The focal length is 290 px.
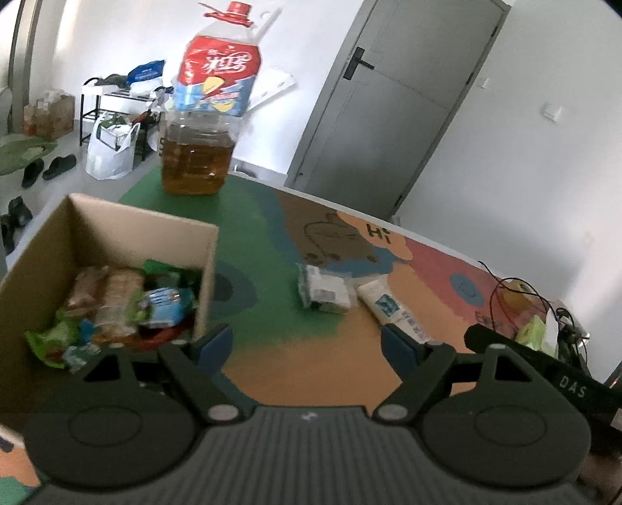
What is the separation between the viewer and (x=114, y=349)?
8.0cm

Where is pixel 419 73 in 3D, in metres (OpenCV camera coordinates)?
(0.700, -1.174, 1.446)

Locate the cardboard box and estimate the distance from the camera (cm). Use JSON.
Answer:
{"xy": [116, 248], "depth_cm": 23.1}

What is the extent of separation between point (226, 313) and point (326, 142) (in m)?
1.739

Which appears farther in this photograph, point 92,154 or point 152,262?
point 92,154

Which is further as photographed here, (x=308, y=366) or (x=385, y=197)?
(x=385, y=197)

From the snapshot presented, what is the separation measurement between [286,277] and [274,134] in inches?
64.72

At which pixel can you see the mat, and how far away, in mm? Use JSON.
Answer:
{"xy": [350, 365], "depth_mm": 305}

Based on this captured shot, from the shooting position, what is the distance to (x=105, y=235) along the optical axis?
0.220 m

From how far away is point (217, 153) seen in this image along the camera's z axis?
0.383 m

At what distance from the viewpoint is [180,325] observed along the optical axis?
0.214 meters

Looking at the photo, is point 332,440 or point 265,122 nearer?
point 332,440

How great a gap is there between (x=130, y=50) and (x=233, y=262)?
2020mm

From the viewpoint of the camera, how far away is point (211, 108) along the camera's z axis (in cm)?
32.5

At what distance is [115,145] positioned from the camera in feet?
4.206

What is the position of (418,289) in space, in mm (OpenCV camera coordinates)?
(183, 50, 458)

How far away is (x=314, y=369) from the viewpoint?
28.6 cm

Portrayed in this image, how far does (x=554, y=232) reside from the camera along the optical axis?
786 millimetres

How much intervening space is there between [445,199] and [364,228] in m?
1.285
